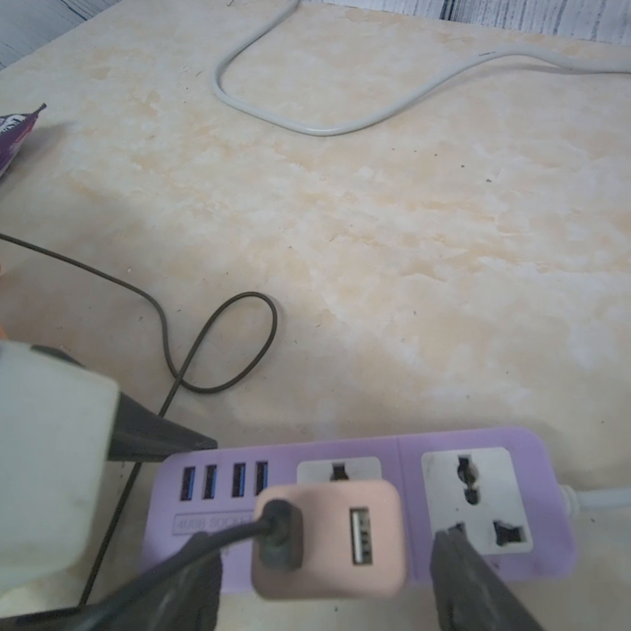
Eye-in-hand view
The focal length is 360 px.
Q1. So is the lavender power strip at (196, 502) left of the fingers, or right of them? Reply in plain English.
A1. left

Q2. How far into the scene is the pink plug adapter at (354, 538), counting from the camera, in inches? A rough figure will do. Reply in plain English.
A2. I'd say 4 inches.

